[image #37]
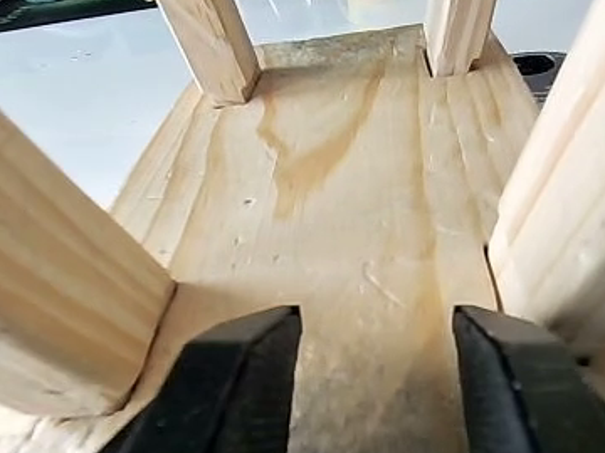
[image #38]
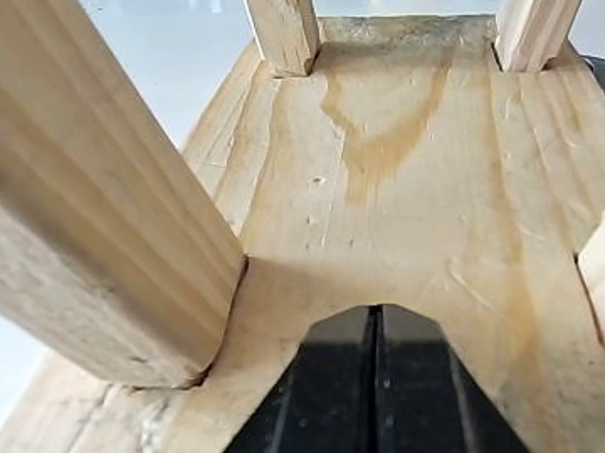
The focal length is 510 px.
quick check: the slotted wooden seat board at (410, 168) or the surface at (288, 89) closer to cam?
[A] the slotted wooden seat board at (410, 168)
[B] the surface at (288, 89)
A

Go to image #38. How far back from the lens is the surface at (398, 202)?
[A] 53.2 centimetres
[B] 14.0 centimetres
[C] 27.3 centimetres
B

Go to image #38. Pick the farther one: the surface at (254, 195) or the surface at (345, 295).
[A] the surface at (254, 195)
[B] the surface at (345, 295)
A

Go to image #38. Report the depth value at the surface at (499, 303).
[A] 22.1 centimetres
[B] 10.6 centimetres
B

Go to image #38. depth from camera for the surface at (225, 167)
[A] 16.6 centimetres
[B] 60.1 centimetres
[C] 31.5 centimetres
A

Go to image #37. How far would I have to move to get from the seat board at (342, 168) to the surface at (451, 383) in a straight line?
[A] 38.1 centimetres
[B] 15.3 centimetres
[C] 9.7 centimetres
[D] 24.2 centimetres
C

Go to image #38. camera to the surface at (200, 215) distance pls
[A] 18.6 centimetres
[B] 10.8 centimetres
B

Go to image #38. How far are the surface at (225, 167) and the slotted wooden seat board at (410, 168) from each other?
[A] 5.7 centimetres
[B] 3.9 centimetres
A

